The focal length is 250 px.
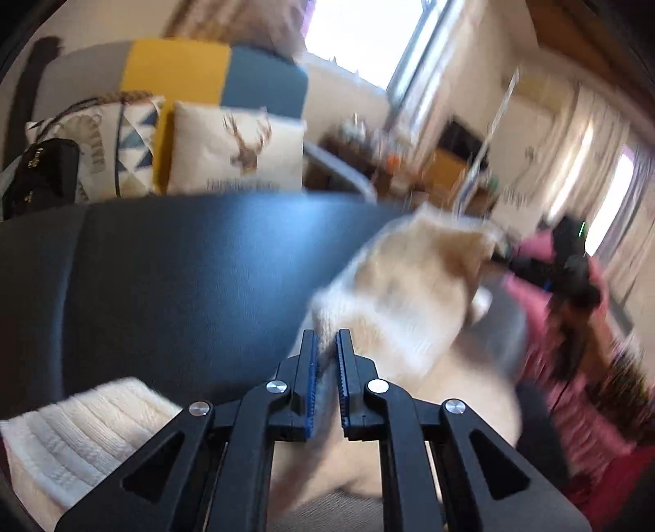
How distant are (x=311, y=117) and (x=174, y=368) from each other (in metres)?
1.461

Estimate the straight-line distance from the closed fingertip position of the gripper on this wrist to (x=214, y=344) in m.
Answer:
0.115

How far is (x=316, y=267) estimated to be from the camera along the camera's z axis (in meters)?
0.332

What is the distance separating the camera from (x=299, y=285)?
0.958ft

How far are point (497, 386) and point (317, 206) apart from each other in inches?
17.76

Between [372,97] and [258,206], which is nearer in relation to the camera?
[258,206]

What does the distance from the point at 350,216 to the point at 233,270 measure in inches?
12.39

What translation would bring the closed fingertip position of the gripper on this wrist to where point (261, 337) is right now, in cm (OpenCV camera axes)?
(-5.5, 2.4, 8.8)

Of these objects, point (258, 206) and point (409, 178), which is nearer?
point (258, 206)

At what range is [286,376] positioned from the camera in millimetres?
86

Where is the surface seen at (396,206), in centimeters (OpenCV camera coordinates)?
(22.4, -20.1, 71.7)

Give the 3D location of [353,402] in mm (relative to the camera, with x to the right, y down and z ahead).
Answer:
(10, 42, 73)

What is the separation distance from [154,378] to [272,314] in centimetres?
13.0

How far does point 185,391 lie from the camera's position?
153 mm

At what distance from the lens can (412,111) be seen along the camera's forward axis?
1.390 m

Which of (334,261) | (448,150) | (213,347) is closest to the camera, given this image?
(213,347)

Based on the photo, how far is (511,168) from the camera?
213.6cm

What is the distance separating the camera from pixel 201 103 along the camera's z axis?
25.65 inches

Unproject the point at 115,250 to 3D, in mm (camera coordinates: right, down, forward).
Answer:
(-244, -27, 220)

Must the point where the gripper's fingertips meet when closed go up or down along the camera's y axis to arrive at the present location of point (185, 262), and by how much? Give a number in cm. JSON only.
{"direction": "up", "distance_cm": 4.7}

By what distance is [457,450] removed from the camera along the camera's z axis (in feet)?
0.151

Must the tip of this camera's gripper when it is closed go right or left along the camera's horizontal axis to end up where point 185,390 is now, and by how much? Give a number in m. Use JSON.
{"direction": "left", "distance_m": 0.103}

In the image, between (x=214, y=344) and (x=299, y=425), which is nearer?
(x=299, y=425)

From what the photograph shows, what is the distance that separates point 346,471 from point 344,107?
1662 millimetres

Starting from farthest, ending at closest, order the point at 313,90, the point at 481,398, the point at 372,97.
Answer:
the point at 372,97, the point at 313,90, the point at 481,398

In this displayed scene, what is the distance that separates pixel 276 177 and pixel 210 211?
58.7 centimetres

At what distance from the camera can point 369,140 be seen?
1.289m
